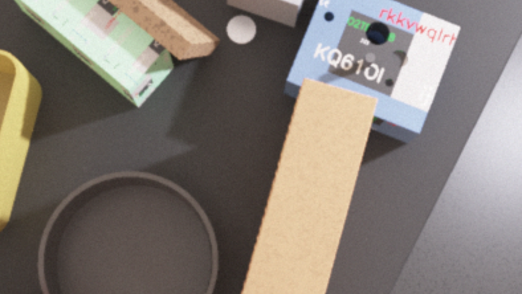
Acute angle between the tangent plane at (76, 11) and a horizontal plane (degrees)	0 degrees
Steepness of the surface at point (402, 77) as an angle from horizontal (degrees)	0 degrees
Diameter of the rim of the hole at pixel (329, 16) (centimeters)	0.9 centimeters
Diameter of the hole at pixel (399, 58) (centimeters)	1.4 centimeters
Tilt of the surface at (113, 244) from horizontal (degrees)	0 degrees
